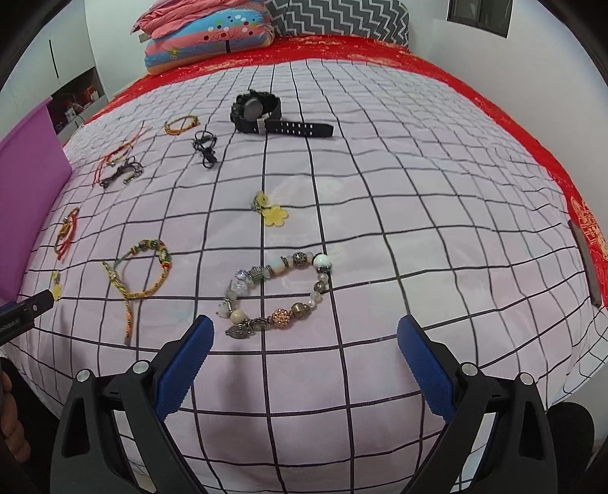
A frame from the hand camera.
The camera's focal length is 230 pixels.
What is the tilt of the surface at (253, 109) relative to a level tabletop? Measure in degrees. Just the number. 88
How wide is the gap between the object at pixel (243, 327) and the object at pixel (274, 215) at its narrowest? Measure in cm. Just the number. 3.1
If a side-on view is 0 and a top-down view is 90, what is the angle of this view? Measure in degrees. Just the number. 56
